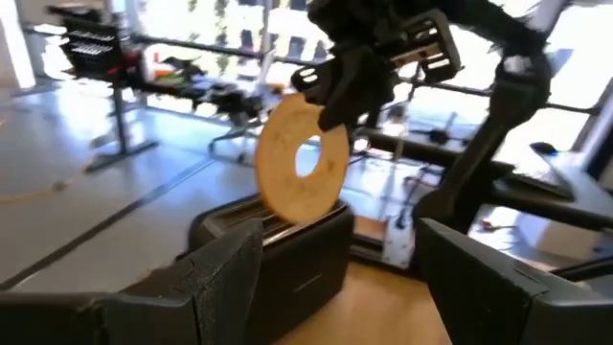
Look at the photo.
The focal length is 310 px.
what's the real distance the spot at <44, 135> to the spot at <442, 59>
~3.61 metres.
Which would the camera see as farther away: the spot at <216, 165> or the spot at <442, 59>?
The spot at <216, 165>.
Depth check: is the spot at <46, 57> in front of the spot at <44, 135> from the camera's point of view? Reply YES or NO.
NO.
